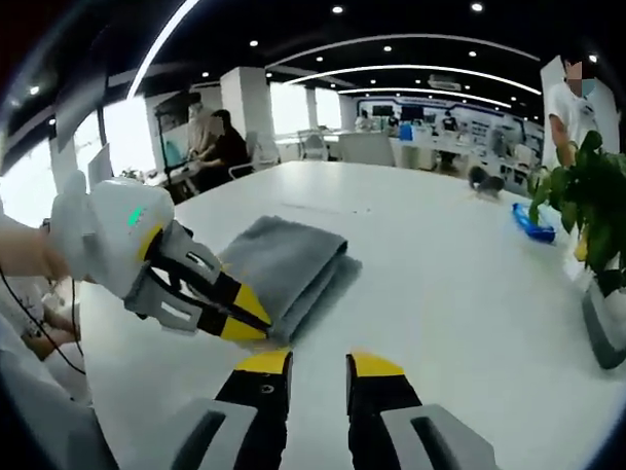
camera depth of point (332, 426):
12.2cm
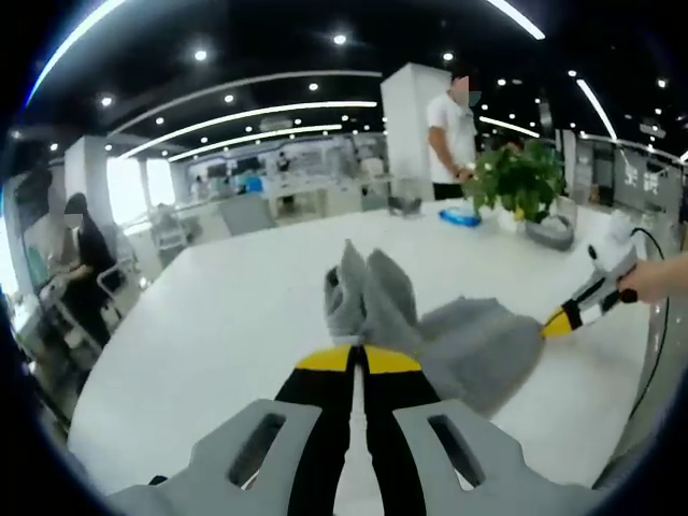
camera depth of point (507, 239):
61.2cm
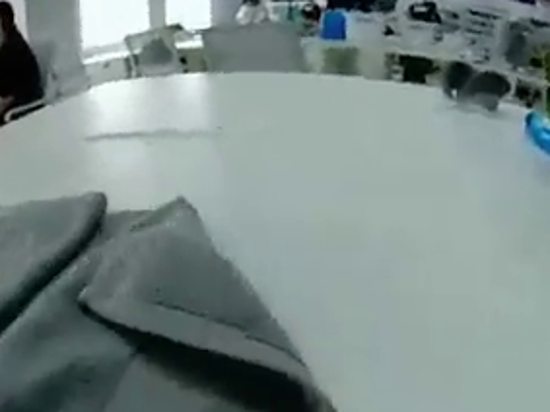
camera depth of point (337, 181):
34.4cm
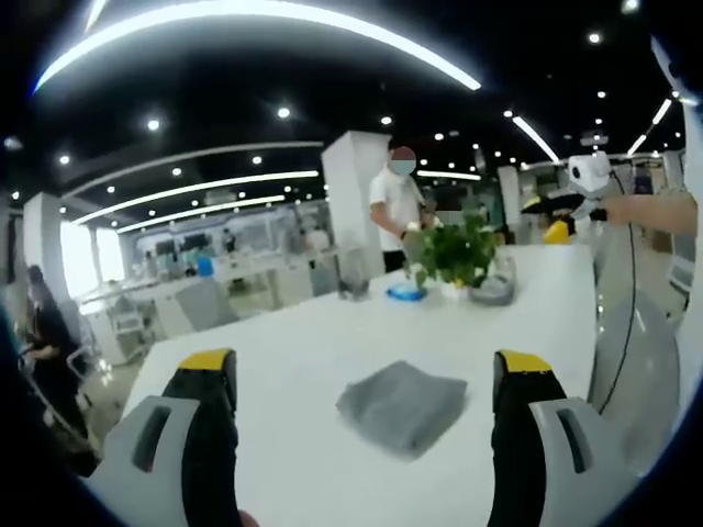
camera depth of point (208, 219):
454.7cm
